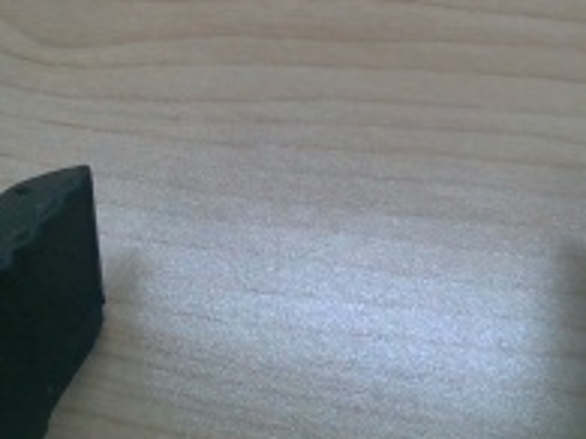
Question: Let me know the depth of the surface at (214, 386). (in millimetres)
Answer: approximately 101mm

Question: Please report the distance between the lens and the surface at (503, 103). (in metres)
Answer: approximately 0.119m

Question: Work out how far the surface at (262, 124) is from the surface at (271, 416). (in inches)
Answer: approximately 2.0in

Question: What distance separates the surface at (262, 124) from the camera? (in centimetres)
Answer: approximately 11.8cm

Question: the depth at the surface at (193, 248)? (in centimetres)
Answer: approximately 10.9cm

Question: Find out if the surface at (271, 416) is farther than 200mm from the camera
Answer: no

